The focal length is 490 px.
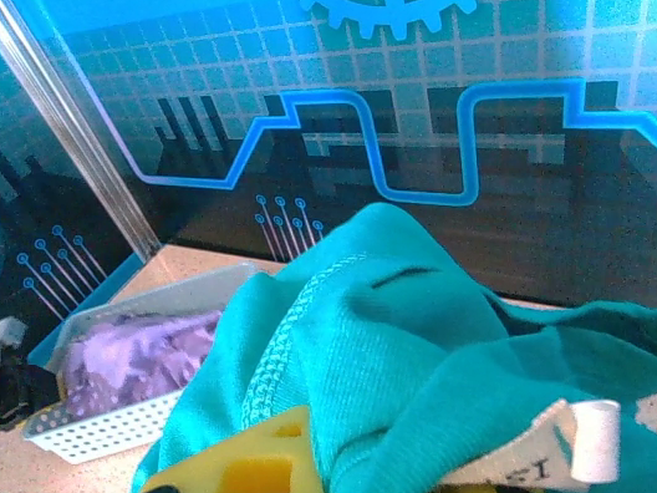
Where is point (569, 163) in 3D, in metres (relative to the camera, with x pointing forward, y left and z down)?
(0.488, -0.242, -0.083)

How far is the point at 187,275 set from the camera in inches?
33.96

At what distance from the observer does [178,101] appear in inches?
27.37

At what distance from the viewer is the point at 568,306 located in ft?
1.99

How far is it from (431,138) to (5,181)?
0.67 meters

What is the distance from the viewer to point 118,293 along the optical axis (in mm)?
951

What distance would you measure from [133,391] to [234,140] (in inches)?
14.08

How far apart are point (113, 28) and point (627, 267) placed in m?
0.71

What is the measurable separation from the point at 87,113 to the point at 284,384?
0.86m

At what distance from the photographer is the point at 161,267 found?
906 mm

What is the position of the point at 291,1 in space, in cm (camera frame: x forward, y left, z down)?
(51.5, 3.9, -25.9)

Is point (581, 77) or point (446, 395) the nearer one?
point (446, 395)

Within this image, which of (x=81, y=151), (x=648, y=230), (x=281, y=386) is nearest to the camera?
(x=281, y=386)

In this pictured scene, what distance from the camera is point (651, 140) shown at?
0.44 metres

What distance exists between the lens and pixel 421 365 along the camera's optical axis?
3.07 inches

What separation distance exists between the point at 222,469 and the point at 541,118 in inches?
19.19

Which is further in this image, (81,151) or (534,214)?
(81,151)

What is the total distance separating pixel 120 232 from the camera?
0.95 meters

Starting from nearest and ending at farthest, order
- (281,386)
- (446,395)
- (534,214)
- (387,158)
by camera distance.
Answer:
(446,395)
(281,386)
(534,214)
(387,158)

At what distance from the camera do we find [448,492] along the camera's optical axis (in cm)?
6.3

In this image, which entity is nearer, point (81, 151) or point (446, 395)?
point (446, 395)

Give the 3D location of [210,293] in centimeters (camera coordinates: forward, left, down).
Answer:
(71.8, 17.3, 6.9)

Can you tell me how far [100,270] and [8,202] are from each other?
20.7 cm
